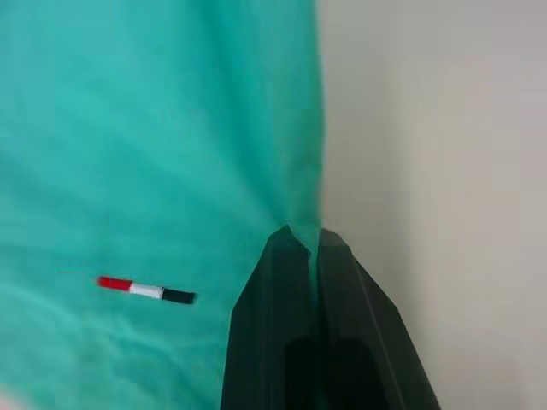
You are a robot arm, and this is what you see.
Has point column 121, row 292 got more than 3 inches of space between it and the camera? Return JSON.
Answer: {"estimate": true}
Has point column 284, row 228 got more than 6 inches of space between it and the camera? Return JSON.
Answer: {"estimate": false}
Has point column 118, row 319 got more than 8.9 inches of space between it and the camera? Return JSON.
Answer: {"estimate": false}
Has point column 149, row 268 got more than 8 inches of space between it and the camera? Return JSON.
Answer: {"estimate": false}
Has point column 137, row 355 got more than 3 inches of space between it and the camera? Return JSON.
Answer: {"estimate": true}
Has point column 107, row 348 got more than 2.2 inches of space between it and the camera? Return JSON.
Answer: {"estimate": true}
